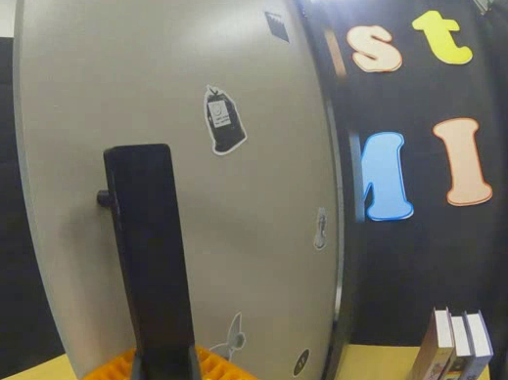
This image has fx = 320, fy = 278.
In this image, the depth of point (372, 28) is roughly 0.994 meters.
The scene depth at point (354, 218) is 0.410 meters.
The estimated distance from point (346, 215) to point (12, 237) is 1.099 meters.
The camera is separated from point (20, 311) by 0.861 meters.
